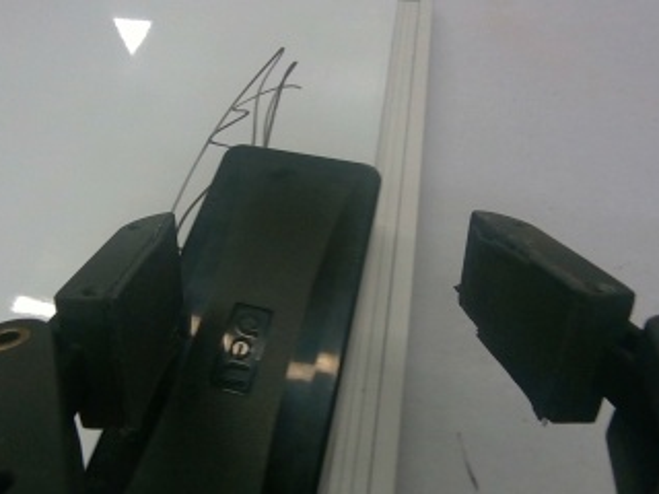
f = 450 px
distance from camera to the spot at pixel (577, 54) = 0.226 m.
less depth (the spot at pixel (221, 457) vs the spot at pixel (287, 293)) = The spot at pixel (221, 457).
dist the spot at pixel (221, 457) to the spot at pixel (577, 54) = 0.238 m.
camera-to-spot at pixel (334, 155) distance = 0.183 m.
